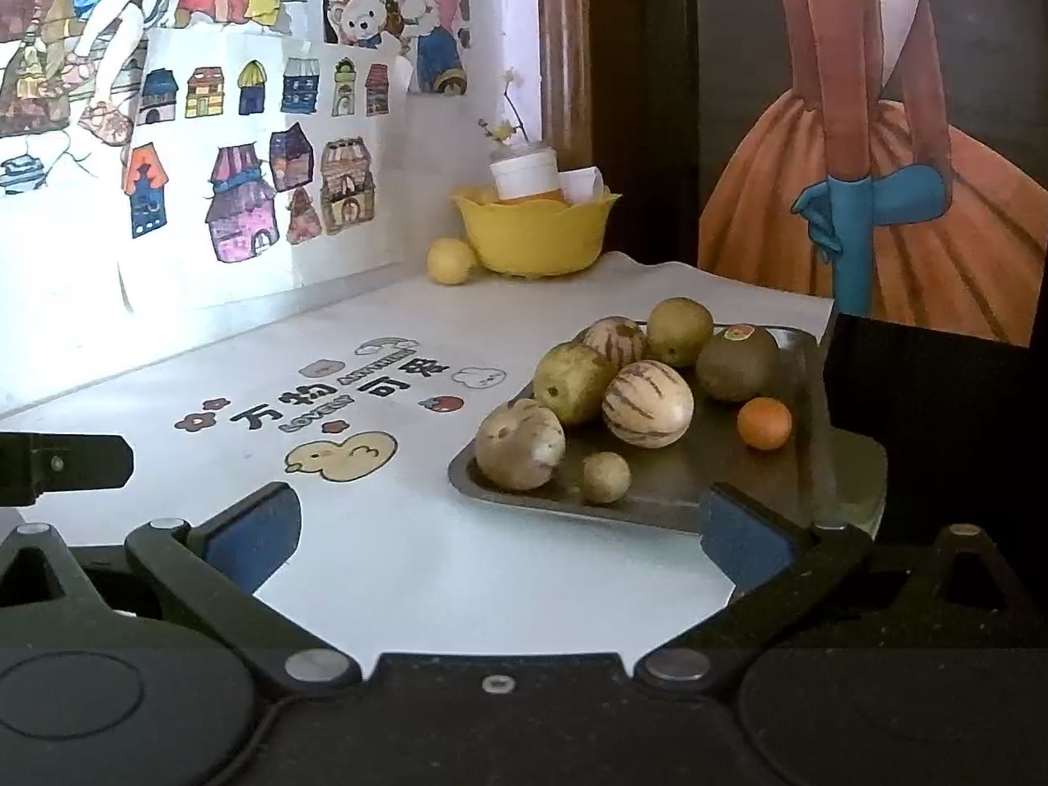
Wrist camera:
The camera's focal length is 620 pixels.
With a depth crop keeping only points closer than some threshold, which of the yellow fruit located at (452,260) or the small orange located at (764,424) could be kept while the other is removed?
the small orange
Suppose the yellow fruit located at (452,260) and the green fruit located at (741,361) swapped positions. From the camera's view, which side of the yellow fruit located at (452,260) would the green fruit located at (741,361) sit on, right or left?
left
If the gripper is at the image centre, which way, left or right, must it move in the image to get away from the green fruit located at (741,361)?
left
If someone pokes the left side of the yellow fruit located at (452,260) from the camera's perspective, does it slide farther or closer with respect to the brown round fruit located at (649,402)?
closer
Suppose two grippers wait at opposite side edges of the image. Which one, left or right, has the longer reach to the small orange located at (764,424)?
left
